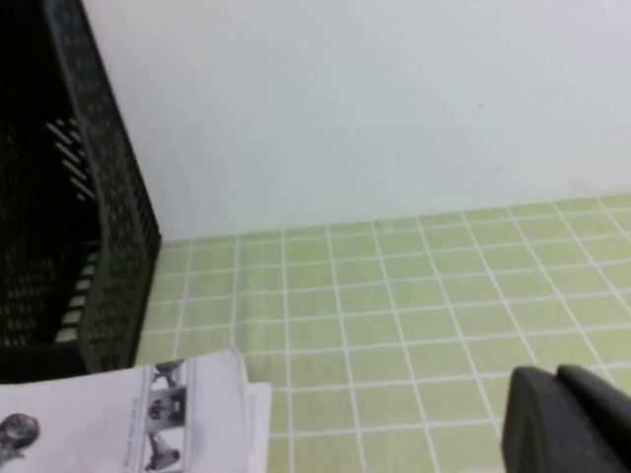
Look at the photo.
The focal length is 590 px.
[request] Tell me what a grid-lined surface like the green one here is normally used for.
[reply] Measuring or aligning things, or covering a table
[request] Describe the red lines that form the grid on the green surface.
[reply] The lines that form the grid on the green surface are white, not red.
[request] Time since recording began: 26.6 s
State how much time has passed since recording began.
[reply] 26.6 seconds have passed since recording began.
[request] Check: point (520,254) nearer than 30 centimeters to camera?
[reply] No.
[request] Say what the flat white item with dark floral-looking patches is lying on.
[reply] It is lying on the green surface with a grid of white lines.
